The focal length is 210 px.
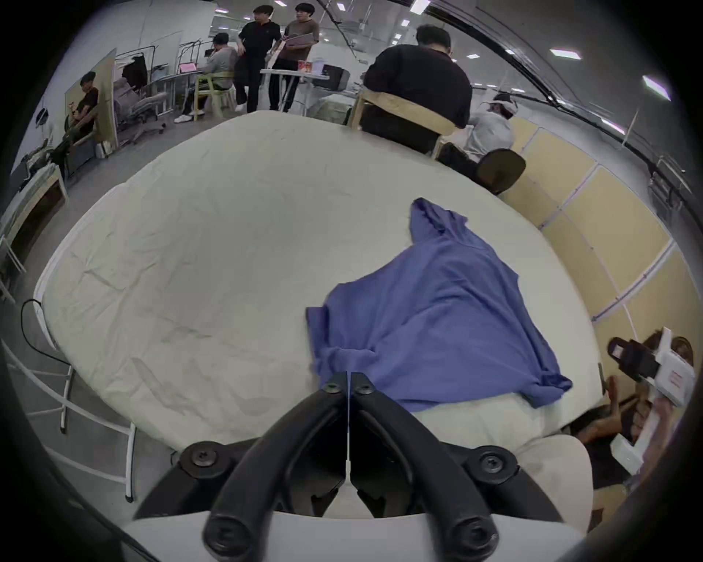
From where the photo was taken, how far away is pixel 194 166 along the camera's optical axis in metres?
0.34

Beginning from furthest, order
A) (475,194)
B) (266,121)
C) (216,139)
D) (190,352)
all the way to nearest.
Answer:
(475,194), (266,121), (216,139), (190,352)

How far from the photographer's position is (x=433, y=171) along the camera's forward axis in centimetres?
75.7

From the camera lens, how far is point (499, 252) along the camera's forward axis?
51.3cm

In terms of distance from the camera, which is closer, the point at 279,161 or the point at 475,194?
the point at 279,161

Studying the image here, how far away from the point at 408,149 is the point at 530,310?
87.9 centimetres

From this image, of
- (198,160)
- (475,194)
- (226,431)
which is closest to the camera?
(226,431)

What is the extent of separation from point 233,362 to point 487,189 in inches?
73.83

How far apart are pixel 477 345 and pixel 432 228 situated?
27.0 cm

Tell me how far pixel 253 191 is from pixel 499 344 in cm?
52.8

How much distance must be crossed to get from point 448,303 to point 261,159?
1.675ft

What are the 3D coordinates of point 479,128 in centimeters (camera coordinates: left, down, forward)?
(-98.3, -118.4, 111.4)

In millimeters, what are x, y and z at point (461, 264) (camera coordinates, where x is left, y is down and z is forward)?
(-215, -35, 371)

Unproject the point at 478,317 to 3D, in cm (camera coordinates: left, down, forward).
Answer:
(-22.2, 6.1, 32.0)

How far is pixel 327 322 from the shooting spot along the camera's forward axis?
0.773ft

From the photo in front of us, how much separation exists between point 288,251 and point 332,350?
15.5 centimetres

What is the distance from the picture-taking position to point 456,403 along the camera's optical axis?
219 mm

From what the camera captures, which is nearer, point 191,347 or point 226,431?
point 226,431

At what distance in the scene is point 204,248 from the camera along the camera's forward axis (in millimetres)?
244

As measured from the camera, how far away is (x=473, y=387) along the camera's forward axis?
0.24 m

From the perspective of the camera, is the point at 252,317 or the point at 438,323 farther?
the point at 438,323

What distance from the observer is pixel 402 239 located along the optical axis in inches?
14.89

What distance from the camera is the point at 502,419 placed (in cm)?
21.5
